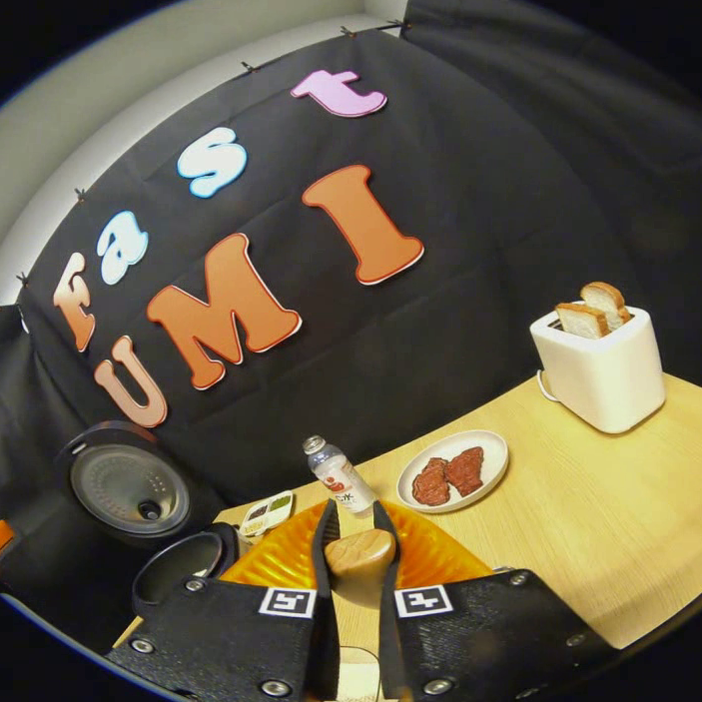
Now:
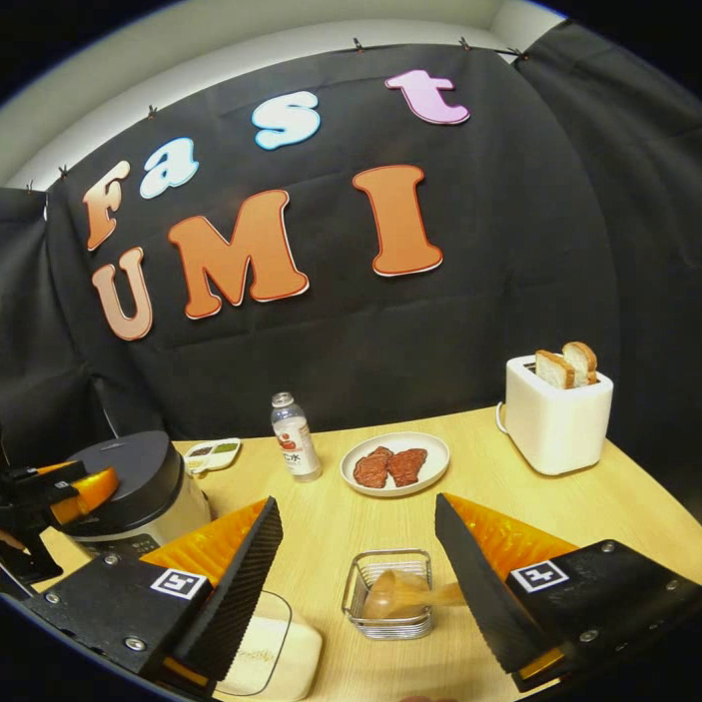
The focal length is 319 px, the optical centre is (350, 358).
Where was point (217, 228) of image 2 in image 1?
[190, 292]
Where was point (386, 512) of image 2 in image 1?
[460, 526]
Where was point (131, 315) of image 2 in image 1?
[144, 402]
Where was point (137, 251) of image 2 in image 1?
[124, 339]
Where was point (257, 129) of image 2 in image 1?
[188, 180]
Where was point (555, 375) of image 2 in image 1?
[586, 325]
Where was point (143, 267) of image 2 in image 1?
[136, 353]
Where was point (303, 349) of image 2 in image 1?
[321, 383]
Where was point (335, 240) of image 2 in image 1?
[309, 265]
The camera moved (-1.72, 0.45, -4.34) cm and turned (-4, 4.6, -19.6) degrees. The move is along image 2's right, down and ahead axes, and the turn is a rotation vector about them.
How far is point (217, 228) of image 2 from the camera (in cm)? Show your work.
Same point in image 1: (190, 292)
Lens distortion: too large to triangulate
Depth by eye ≈ 70.6 cm
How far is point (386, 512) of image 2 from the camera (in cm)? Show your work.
Same point in image 1: (460, 526)
Lens distortion: too large to triangulate
Depth by eye ≈ 43.6 cm
